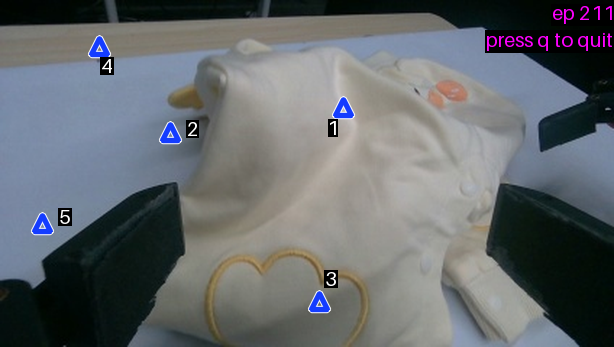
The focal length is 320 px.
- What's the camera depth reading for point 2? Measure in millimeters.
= 216
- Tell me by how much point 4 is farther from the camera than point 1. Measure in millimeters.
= 125
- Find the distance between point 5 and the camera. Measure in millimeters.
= 157
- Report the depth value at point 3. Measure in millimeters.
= 123
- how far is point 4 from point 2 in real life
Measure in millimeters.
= 149
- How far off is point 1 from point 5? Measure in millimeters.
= 163
